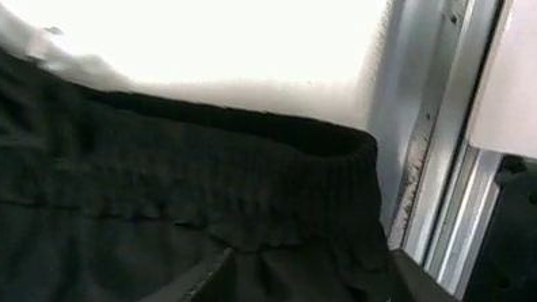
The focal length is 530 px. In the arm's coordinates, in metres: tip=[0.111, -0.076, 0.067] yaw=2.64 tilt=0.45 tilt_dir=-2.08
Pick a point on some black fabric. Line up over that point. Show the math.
Black fabric: at (29, 243)
Going straight down, the gripper lands at: (313, 213)
Error right in the image ≈ -0.104 m
Error up in the image ≈ -0.017 m
Image right, in the arm's axes = (cos(yaw), sin(yaw)) = (cos(2.64), sin(2.64)) = (-0.877, 0.481)
Image up, in the arm's axes = (-sin(yaw), cos(yaw)) = (-0.481, -0.877)
Move = error right * image right + error up * image up = -0.104 * (-0.877, 0.481) + (-0.017) * (-0.481, -0.877) = (0.099, -0.035) m
Goal = tip + move = (0.111, -0.076) + (0.099, -0.035) = (0.210, -0.111) m
Distance to move = sqrt(0.099^2 + (-0.035)^2) = 0.105 m
Lined up before moving (within 0.02 m)? 0.105 >= 0.02, so no
